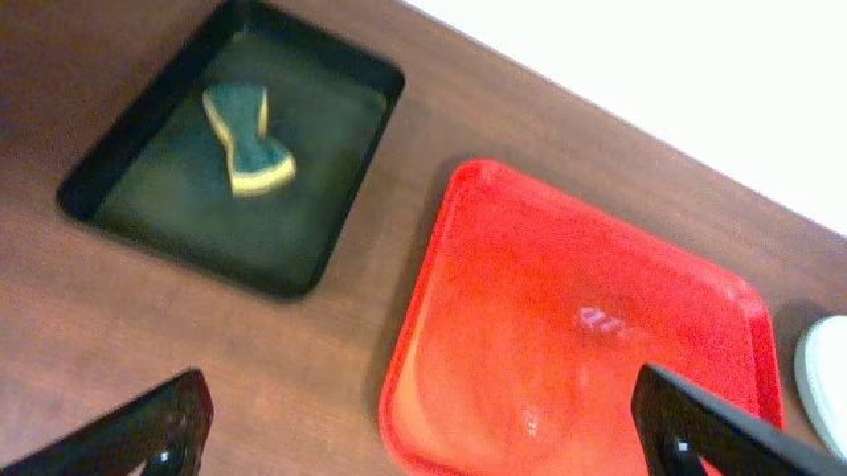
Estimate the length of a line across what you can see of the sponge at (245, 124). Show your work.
Actual span ≈ 10.0 cm
Opposite edges: (232, 83), (268, 191)
Span in the image = √((268 − 232)² + (191 − 83)²) = 114 px
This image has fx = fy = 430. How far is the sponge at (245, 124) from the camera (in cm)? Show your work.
Distance from the camera = focal length × actual span / span in the image = 430 × 10.0 / 114 = 37.7 cm
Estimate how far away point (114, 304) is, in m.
0.307
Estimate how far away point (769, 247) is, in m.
0.574
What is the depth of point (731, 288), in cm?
50.7
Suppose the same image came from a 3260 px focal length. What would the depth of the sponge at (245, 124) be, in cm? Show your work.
Distance from the camera = focal length × actual span / span in the image = 3260 × 10.0 / 114 = 286.0 cm
